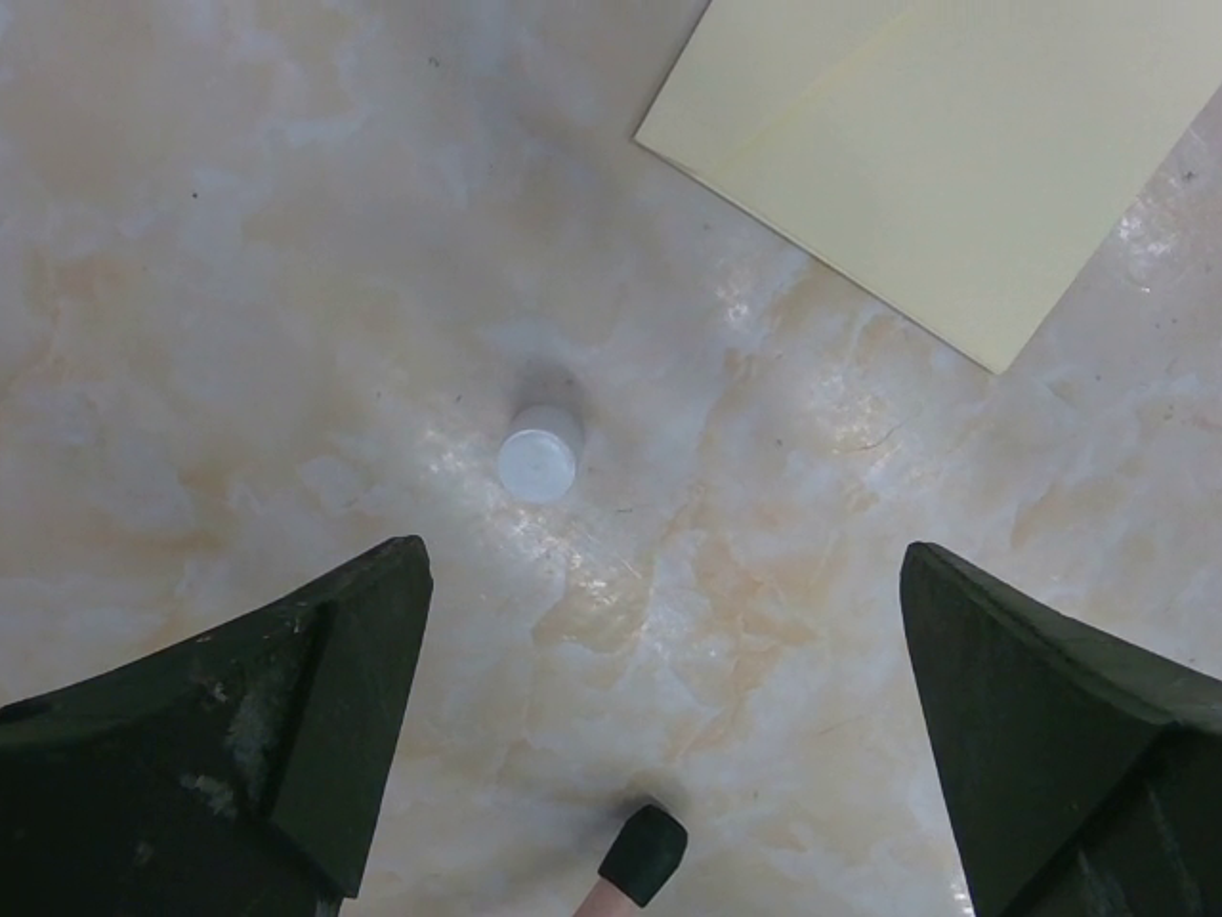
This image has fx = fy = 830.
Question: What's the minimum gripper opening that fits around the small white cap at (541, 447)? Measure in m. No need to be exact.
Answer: Approximately 0.02 metres

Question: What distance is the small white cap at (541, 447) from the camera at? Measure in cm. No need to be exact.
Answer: Approximately 20 centimetres

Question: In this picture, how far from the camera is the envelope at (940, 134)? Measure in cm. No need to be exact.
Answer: Approximately 19 centimetres

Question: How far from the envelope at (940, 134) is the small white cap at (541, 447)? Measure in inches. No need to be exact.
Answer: Approximately 5 inches

